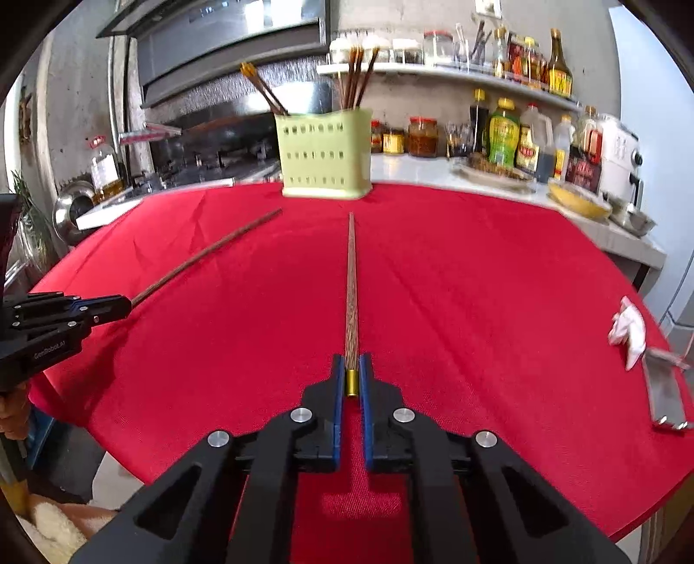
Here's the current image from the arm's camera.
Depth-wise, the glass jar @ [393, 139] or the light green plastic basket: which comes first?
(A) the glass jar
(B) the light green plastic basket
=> B
